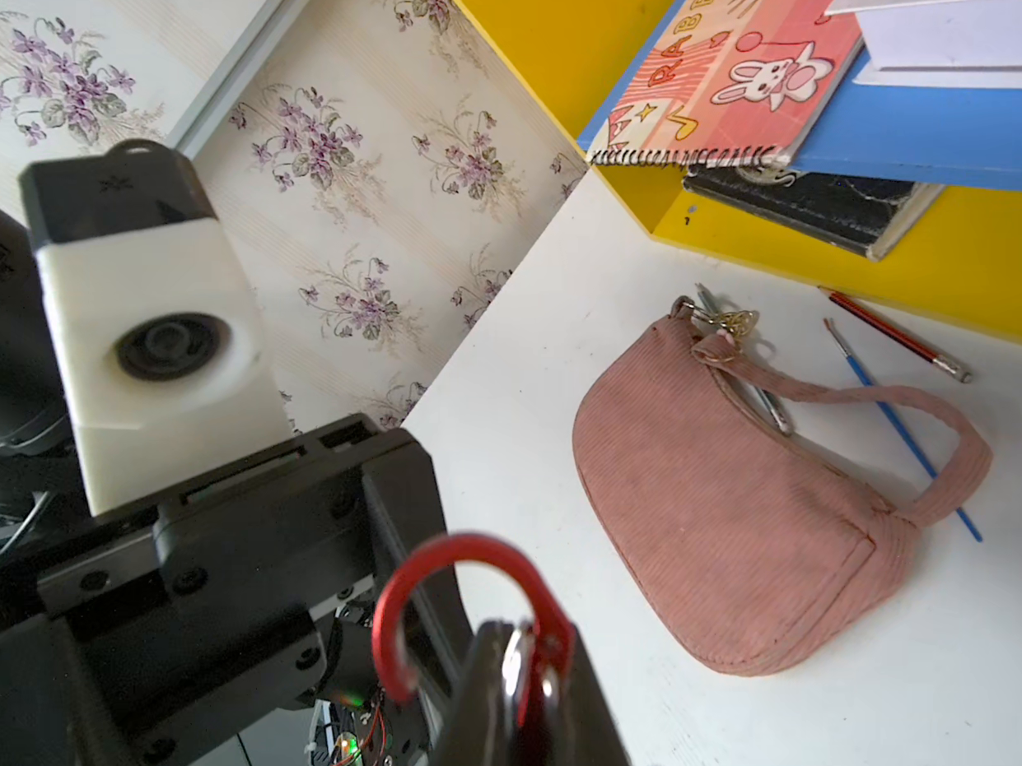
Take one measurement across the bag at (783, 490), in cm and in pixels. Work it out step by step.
True size: about 25.2 cm
Edge pixels: (635, 342), (890, 597)
Apparent size = sqrt((890 - 635)^2 + (597 - 342)^2) = 361 px
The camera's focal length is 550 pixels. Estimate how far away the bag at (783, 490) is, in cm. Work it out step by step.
Distance from the camera = focal length * true size / apparent size = 550 * 25.2 / 361 = 38.4 cm
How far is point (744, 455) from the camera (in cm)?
39.2
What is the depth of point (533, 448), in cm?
55.9
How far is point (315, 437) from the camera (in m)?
0.173
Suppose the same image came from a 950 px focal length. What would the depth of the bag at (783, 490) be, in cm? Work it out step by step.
Distance from the camera = focal length * true size / apparent size = 950 * 25.2 / 361 = 66.3 cm
